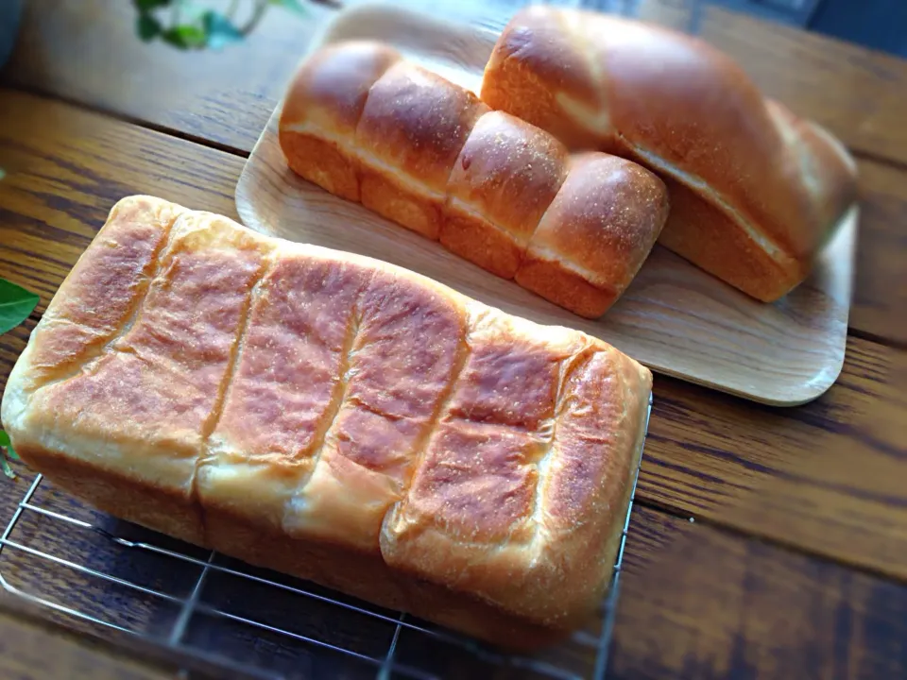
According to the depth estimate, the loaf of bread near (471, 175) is 47.0 centimetres from the camera.
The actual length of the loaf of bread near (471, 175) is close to 19.0 centimetres.
